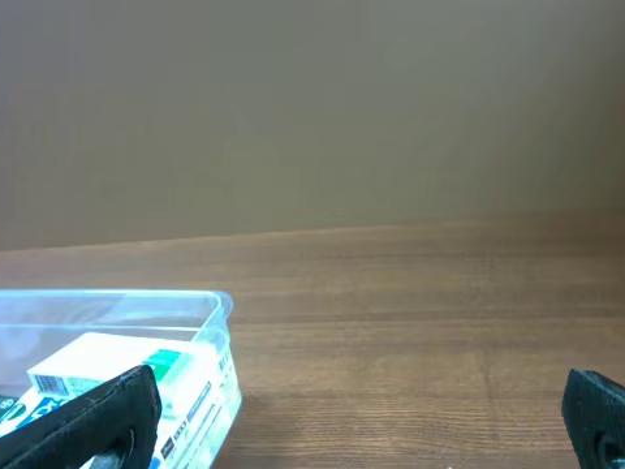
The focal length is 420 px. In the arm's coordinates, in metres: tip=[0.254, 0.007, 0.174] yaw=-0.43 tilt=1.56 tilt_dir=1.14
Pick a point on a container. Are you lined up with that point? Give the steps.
Container: at (21, 325)
Spot straight below the gripper: below the image
Offset right in the image ≈ -0.298 m
Offset up in the image ≈ 0.202 m
Image right, in the arm's axes = (cos(yaw), sin(yaw)) = (cos(-0.43), sin(-0.43)) = (0.909, -0.417)
Image up, in the arm's axes = (-sin(yaw), cos(yaw)) = (0.417, 0.909)
Move = offset right × image right + offset up × image up = -0.298 × (0.909, -0.417) + 0.202 × (0.417, 0.909) = (-0.187, 0.308) m
Goal = tip + move = (0.254, 0.007) + (-0.187, 0.308) = (0.067, 0.315) m
Length of the move = √((-0.187)² + 0.308²) = 0.360 m
Lined up (within 0.02 m)? 0.360 ≥ 0.02, so no
